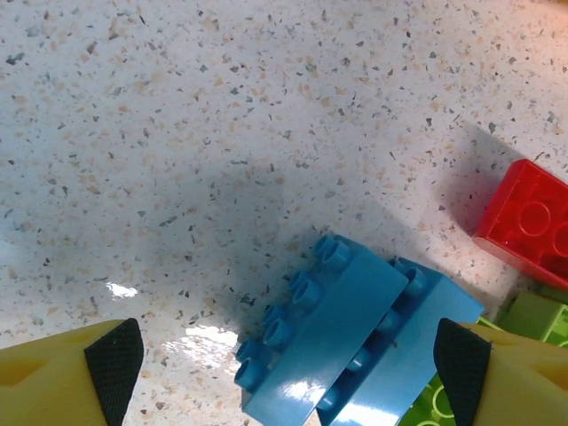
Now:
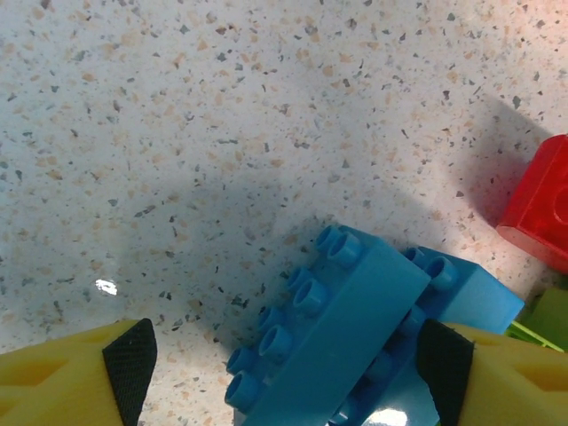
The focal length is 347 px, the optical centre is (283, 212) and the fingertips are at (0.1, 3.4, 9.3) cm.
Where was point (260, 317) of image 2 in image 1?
[265, 314]
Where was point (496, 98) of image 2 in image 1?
[474, 124]
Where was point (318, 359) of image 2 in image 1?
[313, 347]
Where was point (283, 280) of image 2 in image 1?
[285, 282]
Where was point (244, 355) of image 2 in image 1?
[251, 345]
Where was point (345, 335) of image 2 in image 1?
[335, 328]
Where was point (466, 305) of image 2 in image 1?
[433, 310]
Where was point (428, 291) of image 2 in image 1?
[402, 296]
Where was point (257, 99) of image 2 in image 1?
[264, 127]
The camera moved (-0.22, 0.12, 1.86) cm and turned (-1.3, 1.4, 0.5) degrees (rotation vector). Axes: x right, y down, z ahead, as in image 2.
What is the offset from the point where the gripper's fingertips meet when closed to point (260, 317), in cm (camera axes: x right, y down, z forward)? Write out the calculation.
Match in image 1: (265, 314)
Lens distortion: small
Corrected for the turn = (265, 314) rotated by (1.3, -1.4, -0.5) degrees = (257, 306)
Shift in y = 306 - 317 = -11 px
Pixels from centre = 306 - 212 = 94 px
Depth = (focal length * move down - pixels from centre * move ahead) / shift = (347 * 0.12 - 94 * 1.86) / (-11) = (41.64 - 174.84) / (-11) = -133.2 / (-11) = 12.1 cm
Right of the camera = (x - centre x) * depth / focal length = (260 - 283) * 12.1 / 347 = -0.8 cm
Down from the camera = (y - centre y) * depth / focal length = (317 - 212) * 12.1 / 347 = 3.7 cm
From the fingertips = (right, down, depth) - fingertips = (-0.8, 3.7, 12.1) - (0.1, 3.4, 9.3) = (-0.9, 0.3, 2.8) cm
If I closed now, would that point be between the fingertips? no
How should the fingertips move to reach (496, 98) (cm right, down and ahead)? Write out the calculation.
Match in image 1: (474, 124)
Lens distortion: small
Corrected for the turn = (474, 124) rotated by (1.3, -1.4, -0.5) degrees = (463, 115)
Shift in x = 463 - 496 = -33 px
Pixels from centre = 463 - 283 = 180 px
Depth = (focal length * move right - pixels from centre * move ahead) / shift = (347 * (-0.22) - 180 * 1.86) / (-33) = (-76.34 - 334.8) / (-33) = -411.14 / (-33) = 12.5 cm
Right of the camera ~ 7.8 cm
Down from the camera ~ -4.2 cm
From the fingertips = (right, down, depth) - fingertips = (7.8, -4.2, 12.5) - (0.1, 3.4, 9.3) = (7.7, -7.6, 3.2) cm
If I closed now, would that point be between the fingertips? no
